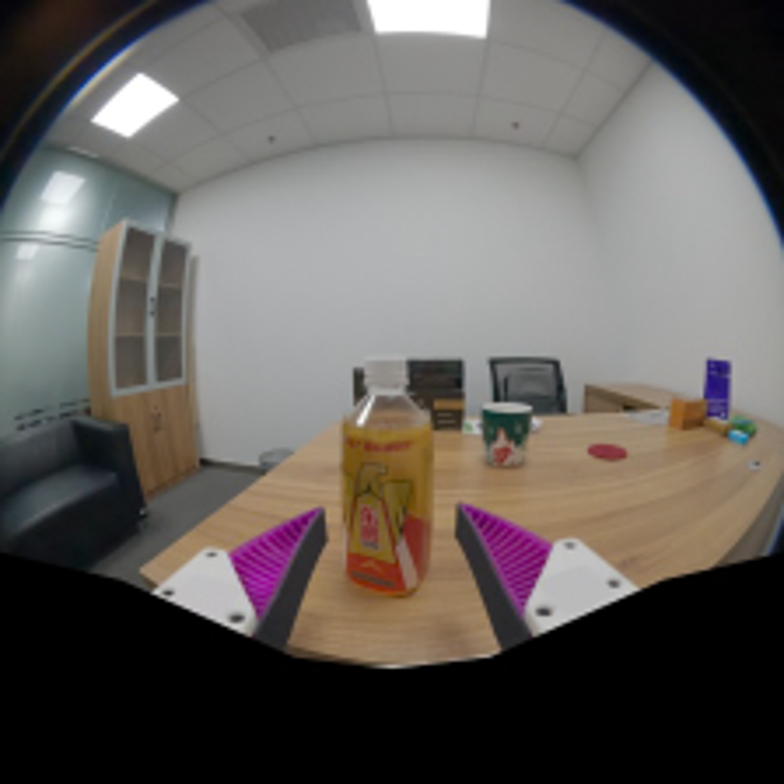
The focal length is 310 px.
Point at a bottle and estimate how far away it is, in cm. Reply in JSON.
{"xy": [386, 498], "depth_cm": 19.0}
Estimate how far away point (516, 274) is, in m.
1.731
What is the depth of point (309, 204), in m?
1.760
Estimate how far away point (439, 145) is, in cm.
164.0
